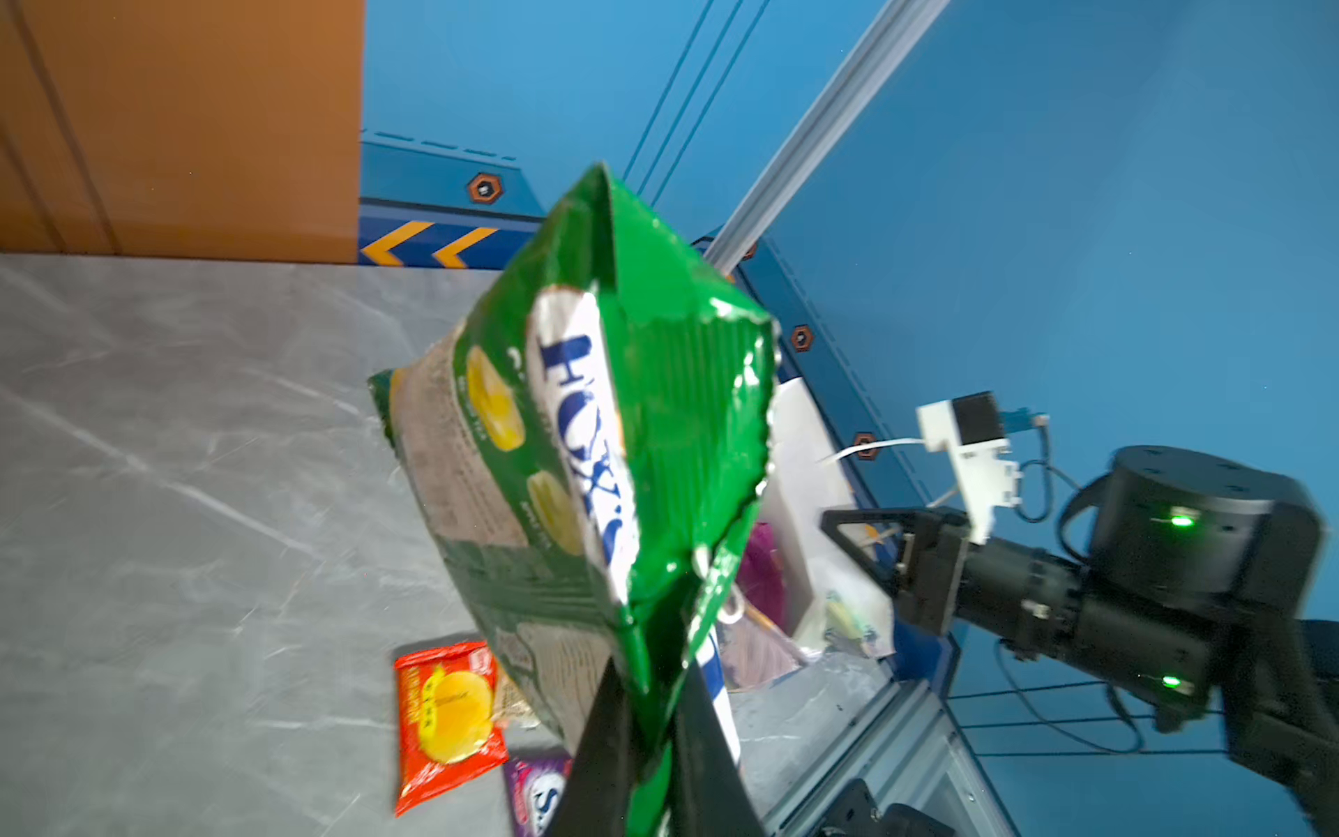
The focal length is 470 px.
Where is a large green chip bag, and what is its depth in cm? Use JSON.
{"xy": [579, 420], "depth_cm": 6.7}
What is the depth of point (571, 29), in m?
0.474
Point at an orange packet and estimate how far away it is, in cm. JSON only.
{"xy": [453, 745], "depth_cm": 38.6}
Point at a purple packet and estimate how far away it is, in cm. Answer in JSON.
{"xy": [537, 777], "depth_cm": 39.4}
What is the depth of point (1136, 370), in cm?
49.5
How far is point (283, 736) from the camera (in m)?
0.351
